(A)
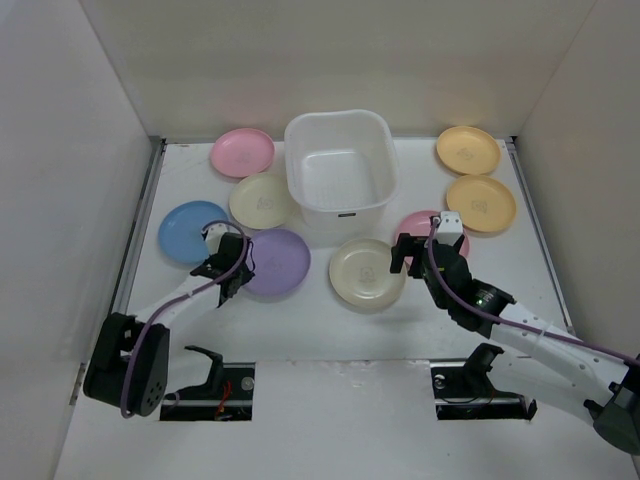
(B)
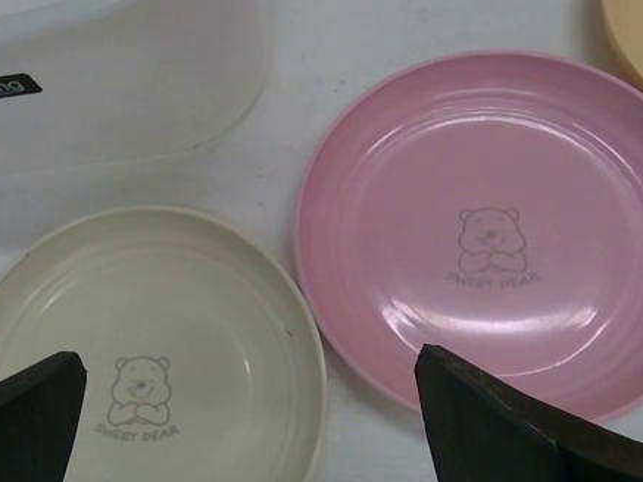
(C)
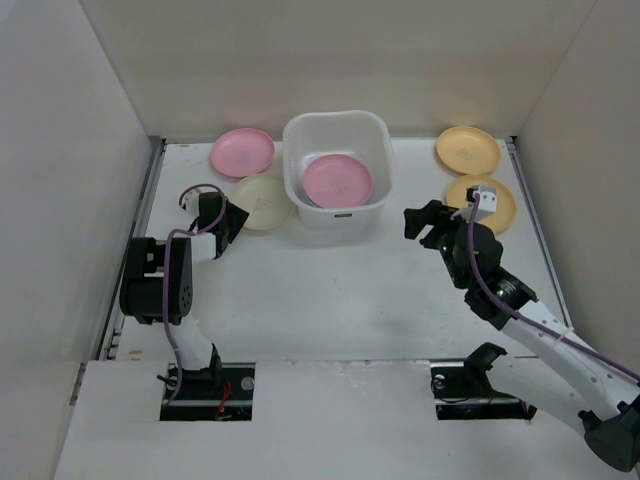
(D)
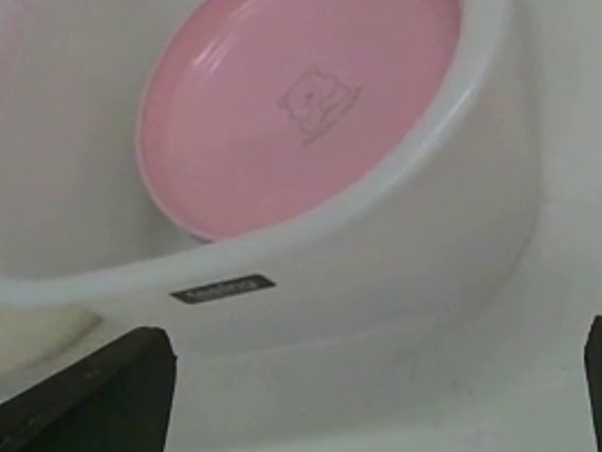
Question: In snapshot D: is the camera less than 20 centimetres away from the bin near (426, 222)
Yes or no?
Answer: no

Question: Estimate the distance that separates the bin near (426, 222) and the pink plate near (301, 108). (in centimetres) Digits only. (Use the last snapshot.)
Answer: 18.4

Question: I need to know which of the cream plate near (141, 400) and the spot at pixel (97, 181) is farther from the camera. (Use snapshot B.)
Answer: spot at pixel (97, 181)

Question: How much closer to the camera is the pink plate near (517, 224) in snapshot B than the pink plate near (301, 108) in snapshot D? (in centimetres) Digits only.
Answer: 18.5

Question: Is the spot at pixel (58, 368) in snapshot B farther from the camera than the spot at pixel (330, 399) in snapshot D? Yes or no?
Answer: no

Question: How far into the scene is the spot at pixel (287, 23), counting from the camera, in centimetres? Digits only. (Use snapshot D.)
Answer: 52.0

